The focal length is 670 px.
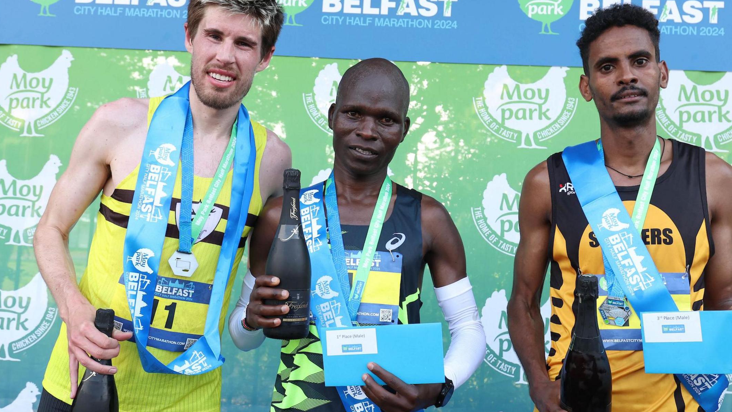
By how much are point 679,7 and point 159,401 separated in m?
3.50

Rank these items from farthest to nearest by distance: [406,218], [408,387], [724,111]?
[724,111]
[406,218]
[408,387]

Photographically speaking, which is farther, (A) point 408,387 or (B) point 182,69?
(B) point 182,69

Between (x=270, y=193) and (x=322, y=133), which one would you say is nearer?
(x=270, y=193)

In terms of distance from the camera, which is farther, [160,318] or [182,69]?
[182,69]

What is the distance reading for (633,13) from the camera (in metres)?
2.20

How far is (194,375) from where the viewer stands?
227cm

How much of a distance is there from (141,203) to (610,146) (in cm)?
157

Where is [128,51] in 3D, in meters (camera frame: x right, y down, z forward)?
(-1.45, -0.95, 4.09)

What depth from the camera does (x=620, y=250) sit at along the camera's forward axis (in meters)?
2.00

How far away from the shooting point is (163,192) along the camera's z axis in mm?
2184

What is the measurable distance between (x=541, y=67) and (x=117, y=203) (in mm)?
2659

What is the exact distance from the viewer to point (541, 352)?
217cm

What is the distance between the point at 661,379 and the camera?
6.60 ft

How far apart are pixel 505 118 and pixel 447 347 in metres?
1.39

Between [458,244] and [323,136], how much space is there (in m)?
1.99

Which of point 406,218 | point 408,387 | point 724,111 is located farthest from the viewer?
point 724,111

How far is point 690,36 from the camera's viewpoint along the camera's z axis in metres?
3.83

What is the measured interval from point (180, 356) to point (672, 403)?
154 centimetres

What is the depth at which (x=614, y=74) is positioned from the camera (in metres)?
2.15

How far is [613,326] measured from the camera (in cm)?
203

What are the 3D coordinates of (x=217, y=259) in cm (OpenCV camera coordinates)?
(-50, 18, 226)

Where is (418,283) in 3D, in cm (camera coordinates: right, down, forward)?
(17, 25, 213)
